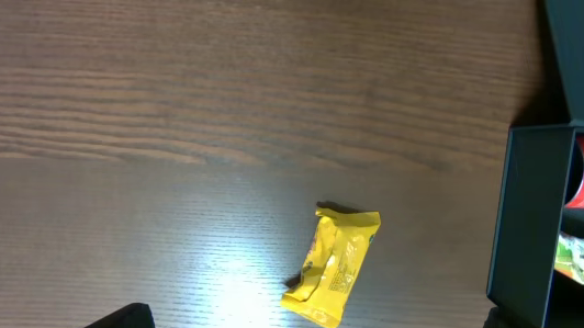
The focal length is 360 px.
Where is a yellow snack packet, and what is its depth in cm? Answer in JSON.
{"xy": [316, 300], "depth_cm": 34.0}
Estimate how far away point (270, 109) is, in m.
0.337
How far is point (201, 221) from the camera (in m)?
0.350
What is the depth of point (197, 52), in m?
0.324
